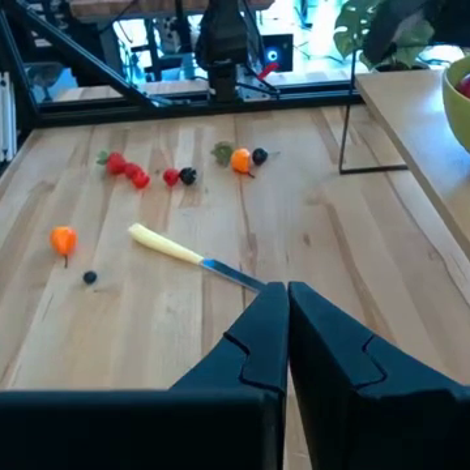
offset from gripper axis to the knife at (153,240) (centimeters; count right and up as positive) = (-13.2, -13.2)
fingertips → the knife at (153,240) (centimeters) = 42.2
